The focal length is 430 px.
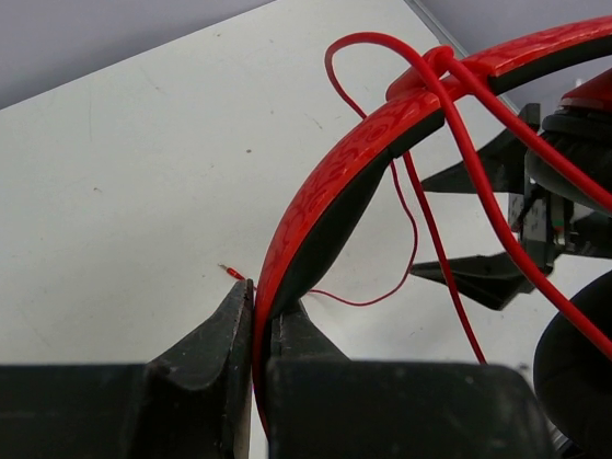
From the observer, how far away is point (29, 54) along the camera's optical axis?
20.33 inches

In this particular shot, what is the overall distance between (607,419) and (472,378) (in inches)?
5.71

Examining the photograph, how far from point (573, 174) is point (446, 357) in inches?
19.05

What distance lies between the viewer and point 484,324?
0.57 meters

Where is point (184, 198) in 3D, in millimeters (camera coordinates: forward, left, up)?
(555, 159, 40)

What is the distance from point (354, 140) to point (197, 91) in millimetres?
561

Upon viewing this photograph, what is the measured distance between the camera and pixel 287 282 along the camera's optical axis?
0.362 feet

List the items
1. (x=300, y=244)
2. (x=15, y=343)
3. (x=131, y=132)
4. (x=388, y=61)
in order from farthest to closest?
(x=388, y=61) > (x=131, y=132) > (x=15, y=343) > (x=300, y=244)

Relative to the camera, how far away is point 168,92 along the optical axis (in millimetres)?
605

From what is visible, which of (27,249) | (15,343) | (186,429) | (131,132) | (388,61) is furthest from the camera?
(388,61)

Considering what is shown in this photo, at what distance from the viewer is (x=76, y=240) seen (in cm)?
51.2

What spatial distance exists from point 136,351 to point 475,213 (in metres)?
0.49

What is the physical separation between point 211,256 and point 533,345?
1.426ft

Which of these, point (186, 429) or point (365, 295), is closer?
point (186, 429)

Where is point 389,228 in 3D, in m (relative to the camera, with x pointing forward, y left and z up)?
(0.592, -0.113, 0.001)

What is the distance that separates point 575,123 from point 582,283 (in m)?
0.60

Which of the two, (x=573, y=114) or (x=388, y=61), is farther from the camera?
(x=388, y=61)

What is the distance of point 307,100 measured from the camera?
0.64 m

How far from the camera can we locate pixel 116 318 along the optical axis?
0.49 metres

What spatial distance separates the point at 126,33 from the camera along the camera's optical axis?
0.58 metres

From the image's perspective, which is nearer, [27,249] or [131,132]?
[27,249]

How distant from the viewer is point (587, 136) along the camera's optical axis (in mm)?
116

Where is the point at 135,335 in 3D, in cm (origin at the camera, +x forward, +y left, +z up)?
(48.7, 19.9, -12.4)
